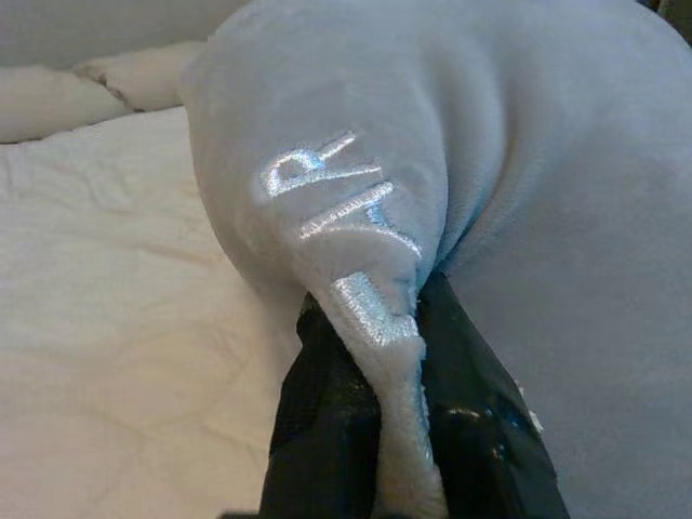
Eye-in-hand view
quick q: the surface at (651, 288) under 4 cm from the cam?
no
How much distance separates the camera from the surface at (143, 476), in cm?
28.9 cm
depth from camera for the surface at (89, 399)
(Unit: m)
0.341 m
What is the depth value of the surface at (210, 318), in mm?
406 mm
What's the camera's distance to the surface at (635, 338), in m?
0.092 m
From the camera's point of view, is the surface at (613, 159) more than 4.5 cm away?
yes
